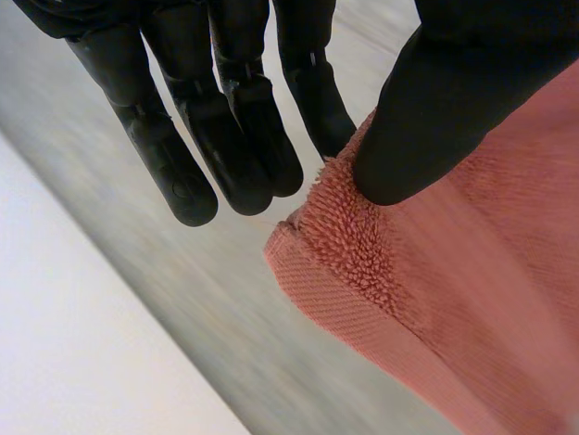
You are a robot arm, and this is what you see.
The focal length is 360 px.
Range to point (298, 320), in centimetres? Around 51 cm.
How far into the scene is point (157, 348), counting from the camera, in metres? About 0.55 m from the camera.
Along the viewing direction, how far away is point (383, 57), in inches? The camera is 22 in from point (383, 57).
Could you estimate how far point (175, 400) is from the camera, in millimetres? It's about 516 mm away.
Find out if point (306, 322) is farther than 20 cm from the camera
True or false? True
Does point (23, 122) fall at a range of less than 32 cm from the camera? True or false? False
